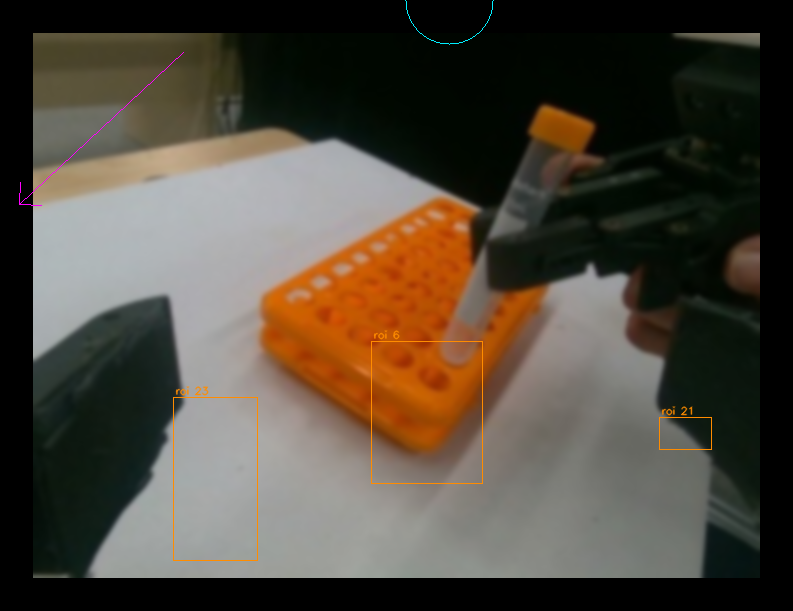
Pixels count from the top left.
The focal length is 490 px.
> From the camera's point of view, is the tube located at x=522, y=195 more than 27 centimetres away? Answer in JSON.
{"estimate": false}
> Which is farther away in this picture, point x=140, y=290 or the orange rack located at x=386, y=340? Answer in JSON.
{"estimate": "point x=140, y=290"}
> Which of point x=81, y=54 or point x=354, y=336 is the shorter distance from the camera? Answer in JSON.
{"estimate": "point x=354, y=336"}
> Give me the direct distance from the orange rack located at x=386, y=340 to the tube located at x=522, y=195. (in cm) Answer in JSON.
{"estimate_cm": 11.5}
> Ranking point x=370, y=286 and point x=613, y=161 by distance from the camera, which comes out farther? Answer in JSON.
{"estimate": "point x=370, y=286"}
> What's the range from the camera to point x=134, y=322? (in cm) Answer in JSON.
{"estimate_cm": 7.5}
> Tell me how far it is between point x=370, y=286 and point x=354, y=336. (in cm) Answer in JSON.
{"estimate_cm": 5.2}
